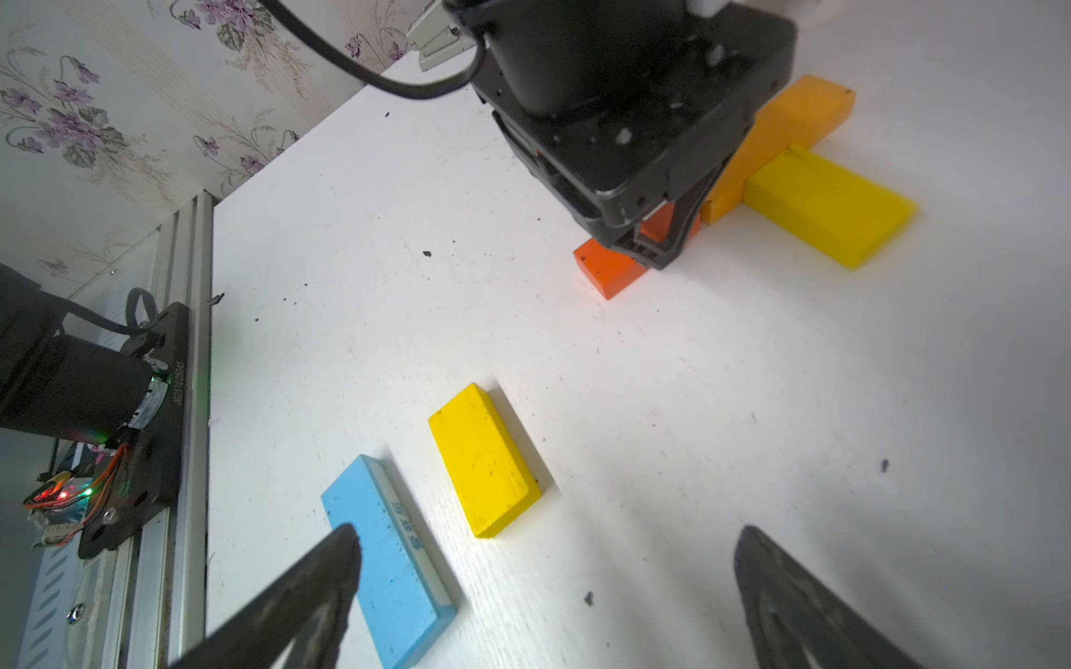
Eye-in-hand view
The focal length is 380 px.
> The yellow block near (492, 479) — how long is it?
approximately 60 mm
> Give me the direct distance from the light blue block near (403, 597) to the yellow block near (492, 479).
approximately 56 mm
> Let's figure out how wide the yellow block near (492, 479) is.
approximately 32 mm
